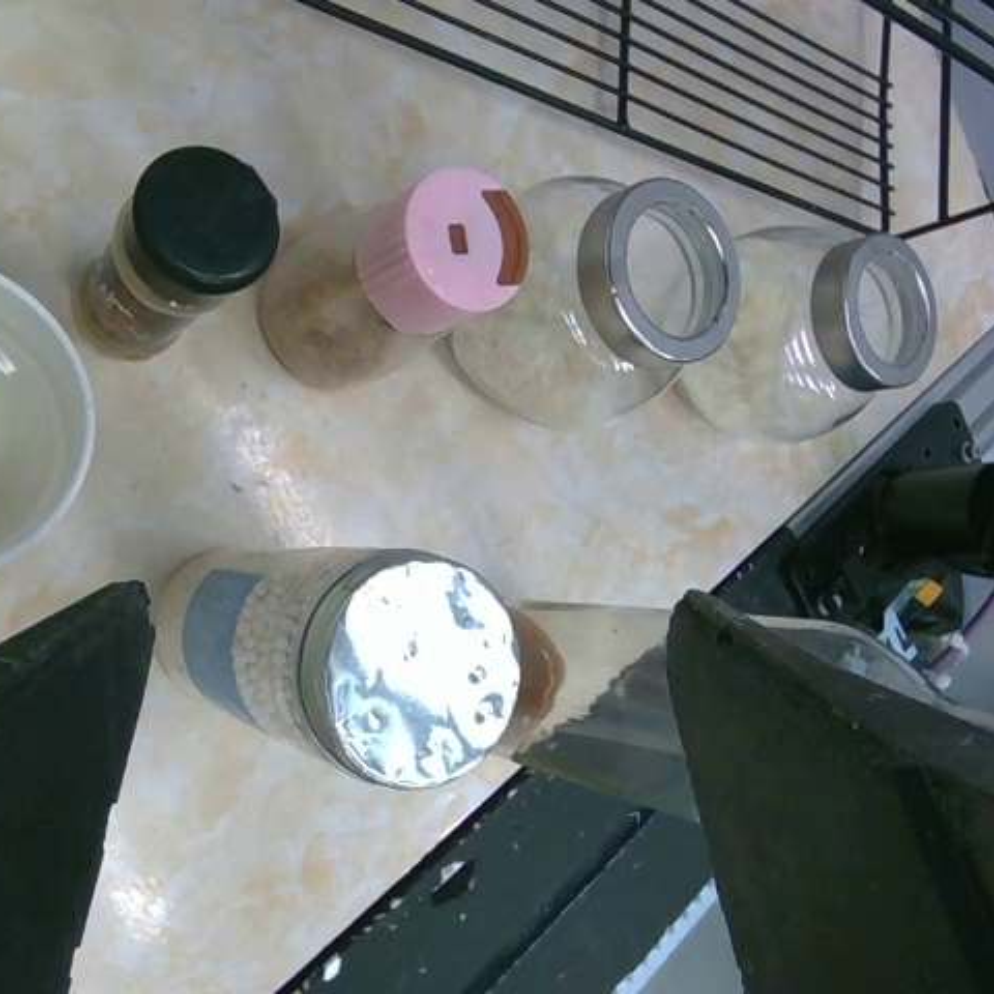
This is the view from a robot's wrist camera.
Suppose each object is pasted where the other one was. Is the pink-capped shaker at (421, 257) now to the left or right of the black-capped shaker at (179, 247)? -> left
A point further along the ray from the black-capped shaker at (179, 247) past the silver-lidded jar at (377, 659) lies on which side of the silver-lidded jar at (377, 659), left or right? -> right
